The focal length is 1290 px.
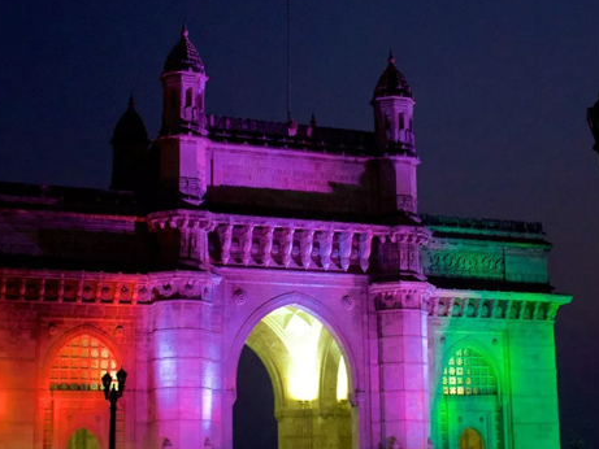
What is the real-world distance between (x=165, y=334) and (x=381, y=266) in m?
6.95

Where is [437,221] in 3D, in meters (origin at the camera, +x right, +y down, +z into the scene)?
(4.38, -0.10, 40.76)

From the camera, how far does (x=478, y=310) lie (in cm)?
4001

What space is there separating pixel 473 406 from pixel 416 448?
4.15m

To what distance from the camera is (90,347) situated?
35.4m

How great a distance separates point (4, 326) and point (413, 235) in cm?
1180

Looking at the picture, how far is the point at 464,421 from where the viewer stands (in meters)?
39.5

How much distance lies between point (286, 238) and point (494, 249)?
7.95 metres

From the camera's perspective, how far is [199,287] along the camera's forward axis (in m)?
34.6

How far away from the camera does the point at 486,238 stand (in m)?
41.1

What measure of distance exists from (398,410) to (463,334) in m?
4.55

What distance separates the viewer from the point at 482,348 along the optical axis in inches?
1580

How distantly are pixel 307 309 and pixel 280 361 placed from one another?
20.4ft

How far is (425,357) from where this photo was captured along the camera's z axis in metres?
37.4

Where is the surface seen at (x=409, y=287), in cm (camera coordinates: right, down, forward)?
(317, 181, 3681)

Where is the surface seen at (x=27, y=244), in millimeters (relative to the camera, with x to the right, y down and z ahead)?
(-7258, 540, 34901)

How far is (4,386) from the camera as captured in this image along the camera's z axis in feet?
110

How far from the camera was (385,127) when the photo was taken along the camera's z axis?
38776 millimetres
